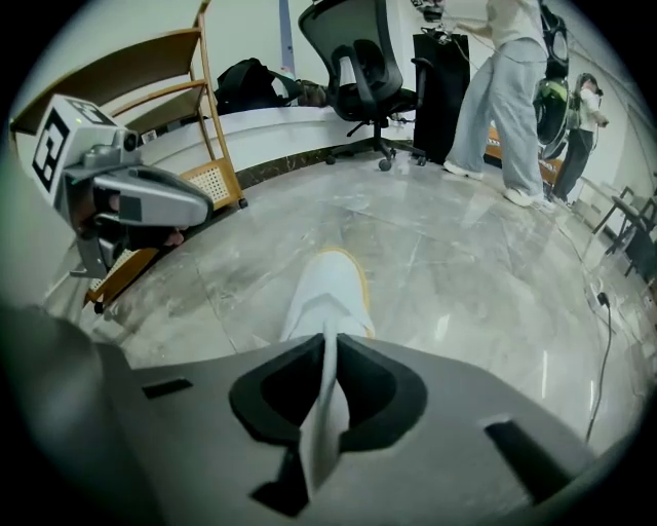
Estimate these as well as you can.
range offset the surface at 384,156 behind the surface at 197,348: 98.3 cm
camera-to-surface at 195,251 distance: 36.1 cm
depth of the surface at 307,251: 31.6 cm
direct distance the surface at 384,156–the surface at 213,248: 138.6 cm
